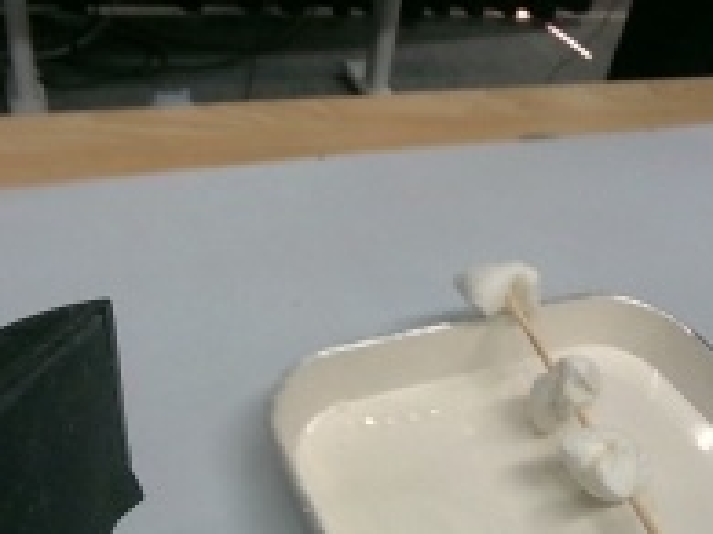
Is the camera more than 500 cm away from the spot at (148, 49)?
=> no
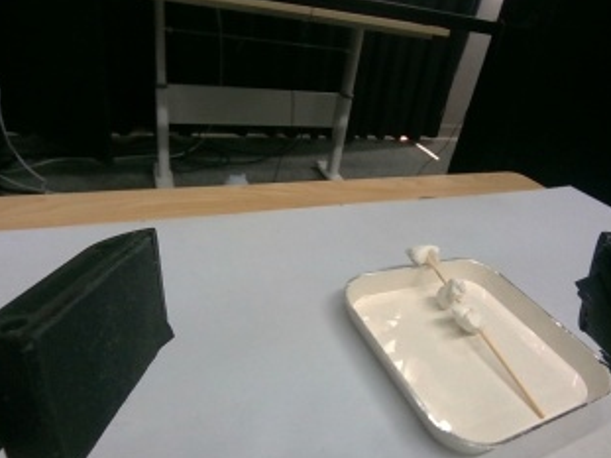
Is the camera more than 79 cm away from the spot at (228, 268)?
=> no
